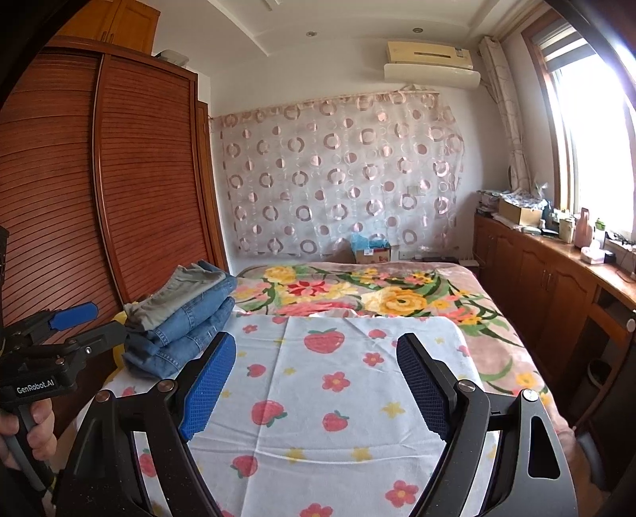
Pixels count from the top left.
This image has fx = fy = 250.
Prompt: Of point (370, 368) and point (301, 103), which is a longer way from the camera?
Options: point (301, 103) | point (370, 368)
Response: point (301, 103)

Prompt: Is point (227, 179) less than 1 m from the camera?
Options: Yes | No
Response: No

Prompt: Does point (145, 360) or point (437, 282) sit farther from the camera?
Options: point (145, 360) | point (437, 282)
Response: point (437, 282)

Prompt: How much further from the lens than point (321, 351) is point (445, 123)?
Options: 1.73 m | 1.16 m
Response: 1.16 m

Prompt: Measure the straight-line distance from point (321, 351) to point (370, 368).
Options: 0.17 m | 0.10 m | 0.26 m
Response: 0.10 m

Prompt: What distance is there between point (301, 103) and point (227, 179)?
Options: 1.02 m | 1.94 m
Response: 1.02 m

